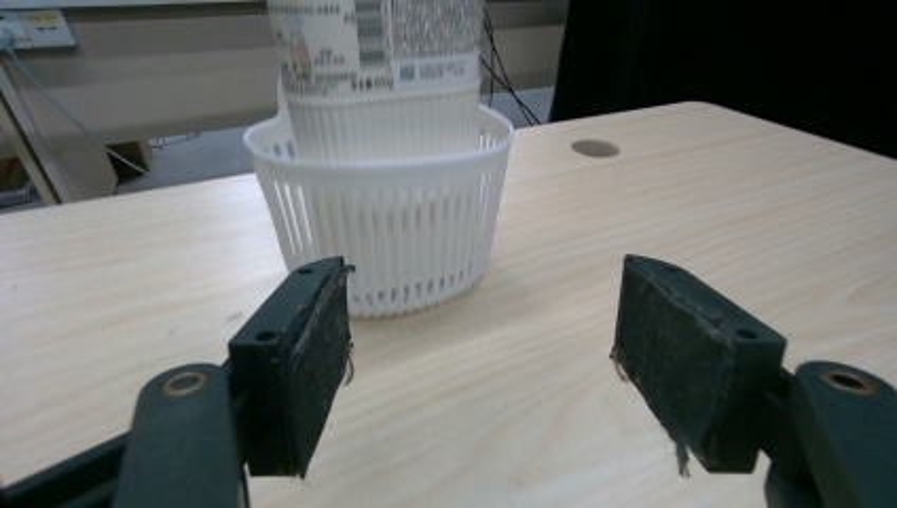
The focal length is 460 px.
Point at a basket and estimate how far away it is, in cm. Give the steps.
Location: (392, 216)
Edge pixels: (274, 216), (498, 209)
Apparent size = √((498 - 274)² + (216 - 209)²) = 224 px
Real size ≈ 12.1 cm
Distance from the camera = focal length × real size / apparent size = 460 × 12.1 / 224 = 24.8 cm
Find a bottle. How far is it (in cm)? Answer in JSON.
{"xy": [377, 49], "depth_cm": 21.0}
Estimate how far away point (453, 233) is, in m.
0.248
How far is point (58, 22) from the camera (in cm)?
112.6
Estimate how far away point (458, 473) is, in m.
0.191
